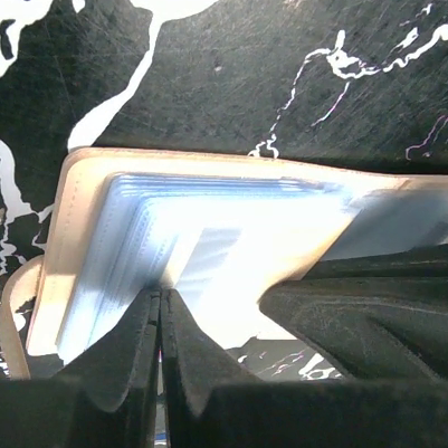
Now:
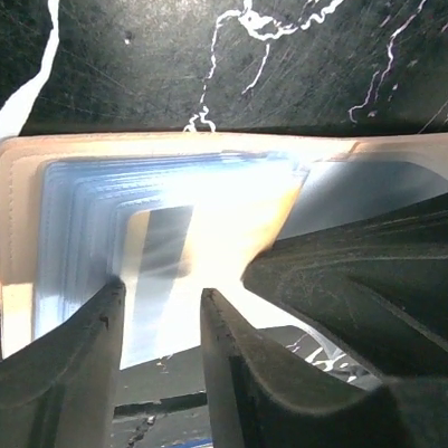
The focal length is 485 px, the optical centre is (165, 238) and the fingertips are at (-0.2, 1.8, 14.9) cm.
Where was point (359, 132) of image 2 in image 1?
[411, 169]
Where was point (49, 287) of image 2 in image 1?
[91, 288]
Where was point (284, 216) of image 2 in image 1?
[323, 249]
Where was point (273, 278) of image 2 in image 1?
[291, 307]
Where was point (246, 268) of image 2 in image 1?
[265, 292]
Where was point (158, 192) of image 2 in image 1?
[214, 212]
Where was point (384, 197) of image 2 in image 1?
[419, 233]
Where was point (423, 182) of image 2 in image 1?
out of view
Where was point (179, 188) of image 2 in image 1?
[235, 210]
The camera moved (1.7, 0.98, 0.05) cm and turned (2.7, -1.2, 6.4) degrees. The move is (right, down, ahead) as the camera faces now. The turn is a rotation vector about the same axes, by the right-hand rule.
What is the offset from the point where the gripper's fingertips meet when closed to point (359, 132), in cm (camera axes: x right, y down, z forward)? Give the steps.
In image 1: (411, 169)
Lens distortion: small
With the camera's turn undone = (411, 169) rotated by (-2.7, 1.2, -6.4) degrees = (414, 164)
Shift in x = 414 - 359 = 55 px
Pixels from centre = 414 - 165 = 249 px
Depth = (focal length * move right - pixels from centre * move ahead) / shift = (485 * 1.7 - 249 * 0.05) / 55 = (824.5 - 12.45) / 55 = 812.05 / 55 = 14.8 cm
Right of the camera = (x - centre x) * depth / focal length = (359 - 165) * 14.8 / 485 = 5.9 cm
Down from the camera = (y - centre y) * depth / focal length = (132 - 238) * 14.8 / 485 = -3.2 cm
Offset = (right, down, depth) - fingertips = (5.9, -3.2, 14.8) - (-0.2, 1.8, 14.9) = (6.1, -5.0, -0.1) cm
If I closed now, would that point be between the fingertips? no
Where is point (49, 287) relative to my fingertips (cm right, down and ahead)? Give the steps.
In image 1: (91, 288)
Lens distortion: small
With the camera's turn undone = (91, 288) rotated by (-2.7, 1.2, -6.4) degrees = (108, 318)
Shift in x = 108 - 49 = 59 px
Pixels from centre = 108 - 165 = -57 px
Depth = (focal length * move right - pixels from centre * move ahead) / shift = (485 * 1.7 - (-57) * 0.05) / 59 = (824.5 - (-2.85)) / 59 = 827.35 / 59 = 14.0 cm
Right of the camera = (x - centre x) * depth / focal length = (49 - 165) * 14.0 / 485 = -3.3 cm
Down from the camera = (y - centre y) * depth / focal length = (287 - 238) * 14.0 / 485 = 1.4 cm
Offset = (right, down, depth) - fingertips = (-3.3, 1.4, 14.0) - (-0.2, 1.8, 14.9) = (-3.1, -0.4, -0.9) cm
If I closed now, would that point be between the fingertips? maybe
